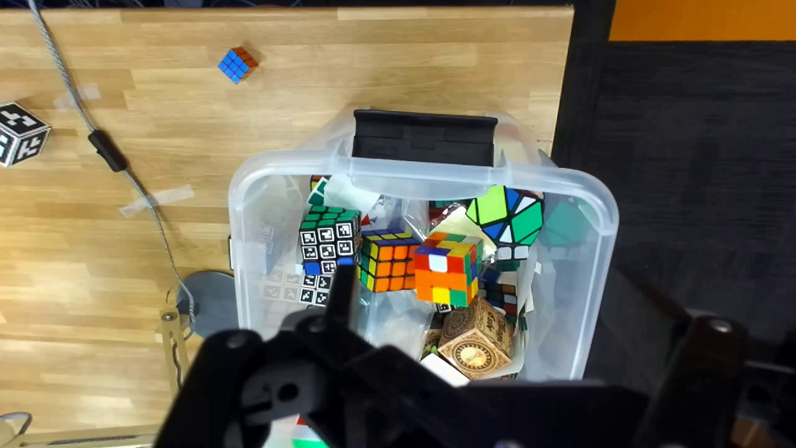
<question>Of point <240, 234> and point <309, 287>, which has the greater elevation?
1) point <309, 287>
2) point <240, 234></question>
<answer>2)</answer>
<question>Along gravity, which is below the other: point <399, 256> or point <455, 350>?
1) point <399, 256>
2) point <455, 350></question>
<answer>1)</answer>
